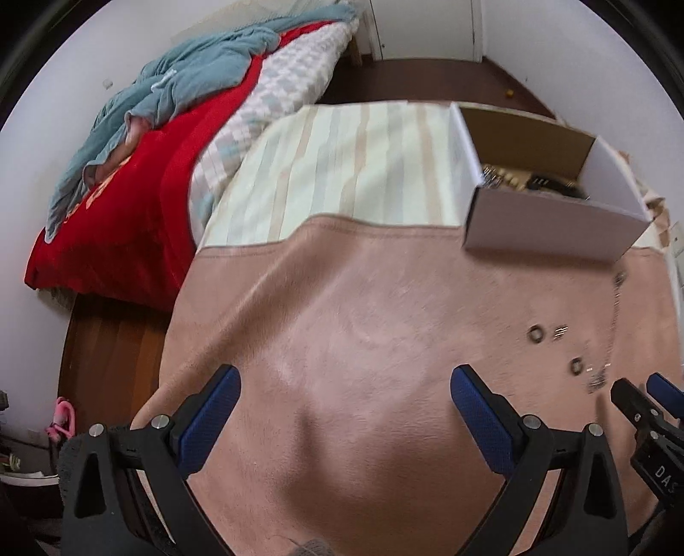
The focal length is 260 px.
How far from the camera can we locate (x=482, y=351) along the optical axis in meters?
0.16

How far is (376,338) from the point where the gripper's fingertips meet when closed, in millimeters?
54

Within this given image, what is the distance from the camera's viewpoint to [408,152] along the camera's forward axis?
0.806 ft

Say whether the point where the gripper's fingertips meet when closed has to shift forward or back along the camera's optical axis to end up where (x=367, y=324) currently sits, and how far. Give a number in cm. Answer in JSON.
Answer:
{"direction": "forward", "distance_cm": 5.5}

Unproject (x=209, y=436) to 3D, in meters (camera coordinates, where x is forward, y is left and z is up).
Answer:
(0.074, 0.048, -0.052)

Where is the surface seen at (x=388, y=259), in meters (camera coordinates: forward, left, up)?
(0.204, -0.035, 0.024)

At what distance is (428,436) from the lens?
0.473 feet

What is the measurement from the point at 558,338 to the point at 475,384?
4.89 inches

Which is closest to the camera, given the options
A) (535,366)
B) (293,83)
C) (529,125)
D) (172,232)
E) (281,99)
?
(535,366)

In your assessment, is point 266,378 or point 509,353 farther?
point 266,378

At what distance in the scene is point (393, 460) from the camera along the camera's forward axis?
0.14 meters

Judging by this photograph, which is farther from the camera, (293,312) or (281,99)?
(281,99)

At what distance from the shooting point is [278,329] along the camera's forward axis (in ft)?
0.64

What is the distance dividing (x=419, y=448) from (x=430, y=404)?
0.03 meters

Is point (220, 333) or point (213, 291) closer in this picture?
point (220, 333)

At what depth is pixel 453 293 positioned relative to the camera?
182mm

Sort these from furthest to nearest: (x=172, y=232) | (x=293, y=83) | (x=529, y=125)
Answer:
(x=293, y=83) → (x=172, y=232) → (x=529, y=125)

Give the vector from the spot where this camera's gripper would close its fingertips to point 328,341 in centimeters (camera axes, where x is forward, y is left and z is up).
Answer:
(5.4, 1.1, -0.2)

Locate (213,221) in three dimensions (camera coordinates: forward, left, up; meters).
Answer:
(0.269, 0.151, 0.080)

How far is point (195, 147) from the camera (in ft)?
0.93

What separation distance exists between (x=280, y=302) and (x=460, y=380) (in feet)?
0.46

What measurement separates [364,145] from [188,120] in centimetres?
36.3

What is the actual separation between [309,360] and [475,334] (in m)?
0.12

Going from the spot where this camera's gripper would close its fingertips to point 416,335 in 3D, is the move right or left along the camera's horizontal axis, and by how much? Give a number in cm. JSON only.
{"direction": "right", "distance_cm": 5.0}

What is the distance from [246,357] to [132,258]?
1.241ft

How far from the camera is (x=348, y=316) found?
0.19 meters

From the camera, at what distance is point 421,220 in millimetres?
213
